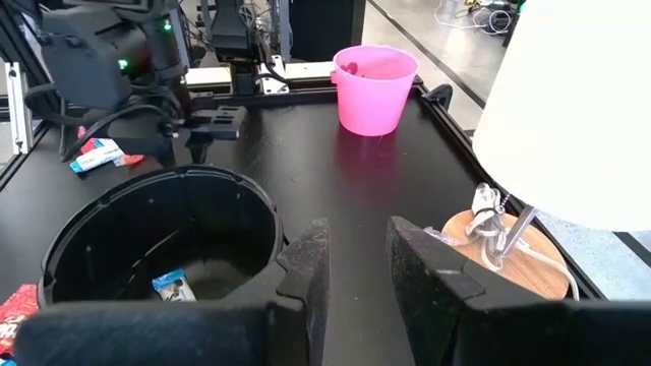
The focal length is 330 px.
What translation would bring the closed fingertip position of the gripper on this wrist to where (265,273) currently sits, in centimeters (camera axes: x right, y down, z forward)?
(-2.2, 0.0, -4.2)

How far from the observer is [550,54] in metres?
0.209

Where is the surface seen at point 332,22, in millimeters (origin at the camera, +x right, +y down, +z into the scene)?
(62, -1207, 2509)

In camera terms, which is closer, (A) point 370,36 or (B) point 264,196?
(B) point 264,196

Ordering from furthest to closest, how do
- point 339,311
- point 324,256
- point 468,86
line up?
point 468,86
point 339,311
point 324,256

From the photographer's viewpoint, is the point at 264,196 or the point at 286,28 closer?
the point at 264,196

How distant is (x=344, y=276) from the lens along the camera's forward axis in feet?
1.269

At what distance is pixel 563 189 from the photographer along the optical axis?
0.227 m

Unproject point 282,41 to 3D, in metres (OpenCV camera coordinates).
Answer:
(-0.257, -0.862, 2.028)

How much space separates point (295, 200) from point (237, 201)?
0.151 metres

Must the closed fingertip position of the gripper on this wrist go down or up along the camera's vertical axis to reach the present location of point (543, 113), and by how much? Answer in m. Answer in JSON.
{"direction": "up", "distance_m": 0.064}

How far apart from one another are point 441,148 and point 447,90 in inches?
6.46

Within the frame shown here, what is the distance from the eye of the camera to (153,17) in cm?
29.0

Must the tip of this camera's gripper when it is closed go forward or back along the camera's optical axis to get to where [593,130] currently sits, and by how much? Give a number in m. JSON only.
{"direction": "forward", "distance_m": 0.093}

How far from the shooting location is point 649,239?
153.7 centimetres

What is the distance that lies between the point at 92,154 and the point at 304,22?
2.396 m

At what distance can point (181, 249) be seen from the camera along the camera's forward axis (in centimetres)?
36.8

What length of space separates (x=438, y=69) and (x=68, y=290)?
2994 mm

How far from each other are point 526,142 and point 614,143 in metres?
0.050

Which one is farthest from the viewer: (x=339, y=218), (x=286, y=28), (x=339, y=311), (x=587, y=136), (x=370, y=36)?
(x=370, y=36)

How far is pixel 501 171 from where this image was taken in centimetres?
25.7

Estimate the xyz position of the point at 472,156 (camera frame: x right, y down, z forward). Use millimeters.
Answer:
(245, -42, 544)

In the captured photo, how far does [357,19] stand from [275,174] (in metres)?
2.341

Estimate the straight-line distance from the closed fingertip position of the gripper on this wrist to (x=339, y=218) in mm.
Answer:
345

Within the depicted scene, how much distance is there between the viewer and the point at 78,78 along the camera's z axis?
26.4 cm

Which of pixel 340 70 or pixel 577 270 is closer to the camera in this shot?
pixel 577 270

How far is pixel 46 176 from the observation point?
0.499m
